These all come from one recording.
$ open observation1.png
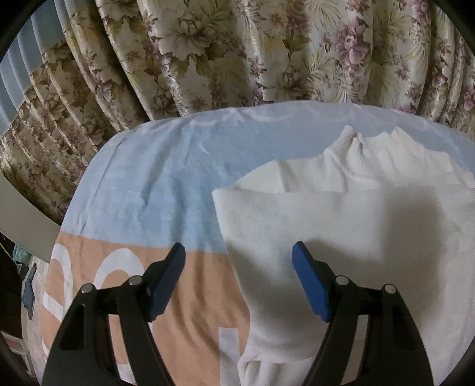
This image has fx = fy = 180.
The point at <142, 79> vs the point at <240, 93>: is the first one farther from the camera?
No

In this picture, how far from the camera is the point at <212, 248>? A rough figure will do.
Roughly 0.16 m

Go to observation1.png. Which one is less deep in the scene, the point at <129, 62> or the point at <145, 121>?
The point at <129, 62>

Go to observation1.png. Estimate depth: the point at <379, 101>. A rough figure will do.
Roughly 0.39 m

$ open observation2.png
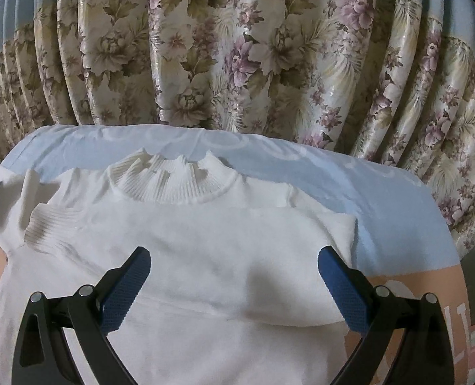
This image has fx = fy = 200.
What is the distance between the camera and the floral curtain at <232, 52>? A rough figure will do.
Roughly 0.37 m

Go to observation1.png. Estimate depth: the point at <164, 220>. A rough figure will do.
Roughly 0.18 m

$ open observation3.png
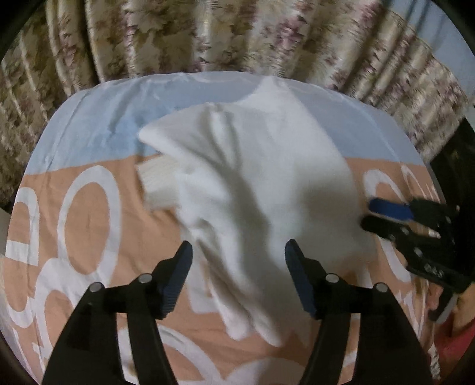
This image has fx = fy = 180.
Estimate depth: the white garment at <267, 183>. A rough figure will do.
Roughly 0.17 m

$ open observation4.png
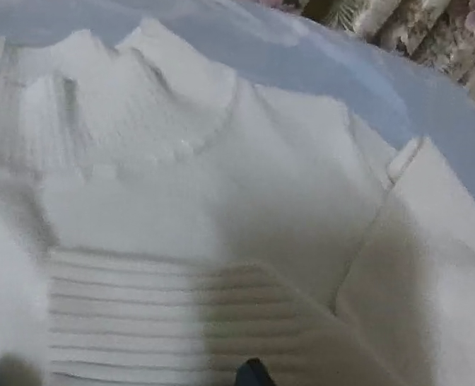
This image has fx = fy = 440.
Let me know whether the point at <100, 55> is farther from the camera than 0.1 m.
Yes

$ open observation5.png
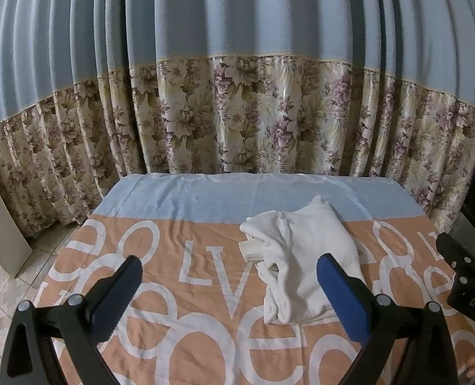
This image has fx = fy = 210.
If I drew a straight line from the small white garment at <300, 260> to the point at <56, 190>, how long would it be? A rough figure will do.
Roughly 1.54 m

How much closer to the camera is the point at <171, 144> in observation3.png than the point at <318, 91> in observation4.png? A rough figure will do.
0.13 m

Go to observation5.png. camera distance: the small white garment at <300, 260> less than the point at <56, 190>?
Yes

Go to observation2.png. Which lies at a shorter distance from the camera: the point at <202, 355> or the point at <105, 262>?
The point at <202, 355>

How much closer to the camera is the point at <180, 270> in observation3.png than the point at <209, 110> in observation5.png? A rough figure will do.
0.75 m

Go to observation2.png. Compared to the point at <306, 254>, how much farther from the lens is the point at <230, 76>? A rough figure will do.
Roughly 0.21 m

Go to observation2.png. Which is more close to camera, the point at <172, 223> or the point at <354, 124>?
The point at <172, 223>

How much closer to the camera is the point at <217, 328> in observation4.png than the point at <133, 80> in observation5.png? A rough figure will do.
0.54 m

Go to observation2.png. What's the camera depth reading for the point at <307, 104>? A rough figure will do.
Roughly 0.46 m

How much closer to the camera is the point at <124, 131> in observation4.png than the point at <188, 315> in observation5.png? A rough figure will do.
0.12 m

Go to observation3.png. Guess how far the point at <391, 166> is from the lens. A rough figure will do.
Roughly 0.29 m

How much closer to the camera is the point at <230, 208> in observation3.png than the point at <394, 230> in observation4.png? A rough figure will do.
0.07 m

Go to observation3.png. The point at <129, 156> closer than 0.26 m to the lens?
Yes

